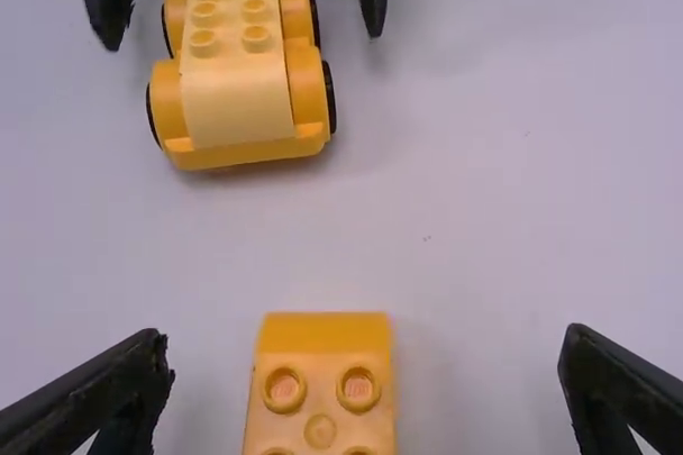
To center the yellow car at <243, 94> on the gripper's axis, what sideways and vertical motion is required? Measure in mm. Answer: To line the gripper up with the yellow car at <243, 94> in its own frame, it should move 37 mm to the left and 41 mm up.
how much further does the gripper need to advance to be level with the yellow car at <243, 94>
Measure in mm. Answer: Only counting the approach direction, the yellow car at <243, 94> is forward of the fingertip plane by 63 mm.
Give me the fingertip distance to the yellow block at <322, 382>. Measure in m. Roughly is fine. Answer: The yellow block at <322, 382> lies roughly 0.01 m from the fingertips.
